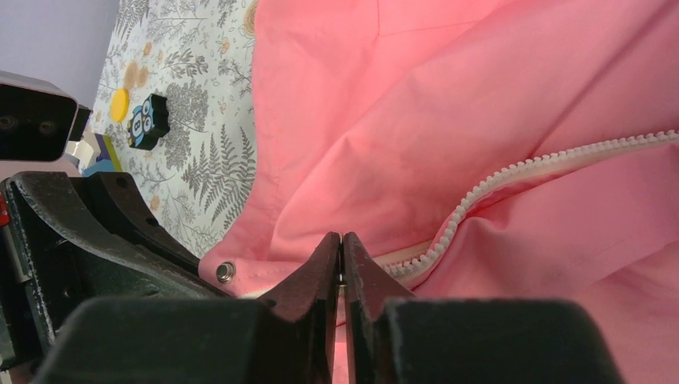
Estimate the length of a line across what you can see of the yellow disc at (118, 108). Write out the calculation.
Real size ≈ 4.8 cm
Edges: (116, 120), (123, 88)
Apparent size = √((123 − 116)² + (120 − 88)²) = 33 px
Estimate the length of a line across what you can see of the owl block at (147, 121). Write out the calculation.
Real size ≈ 6.3 cm
Edges: (146, 98), (149, 150)
Apparent size = √((149 − 146)² + (150 − 98)²) = 52 px
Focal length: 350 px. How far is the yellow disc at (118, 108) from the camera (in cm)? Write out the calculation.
Distance = focal length × real size / apparent size = 350 × 4.8 / 33 = 50.9 cm
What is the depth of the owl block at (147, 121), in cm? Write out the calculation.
Distance = focal length × real size / apparent size = 350 × 6.3 / 52 = 42.4 cm
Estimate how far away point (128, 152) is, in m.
0.476
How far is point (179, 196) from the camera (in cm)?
38.4
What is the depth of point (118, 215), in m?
0.185
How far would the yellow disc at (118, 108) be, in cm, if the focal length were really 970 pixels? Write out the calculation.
Distance = focal length × real size / apparent size = 970 × 4.8 / 33 = 141.1 cm
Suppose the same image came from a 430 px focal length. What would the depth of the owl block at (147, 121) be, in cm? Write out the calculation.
Distance = focal length × real size / apparent size = 430 × 6.3 / 52 = 52.1 cm
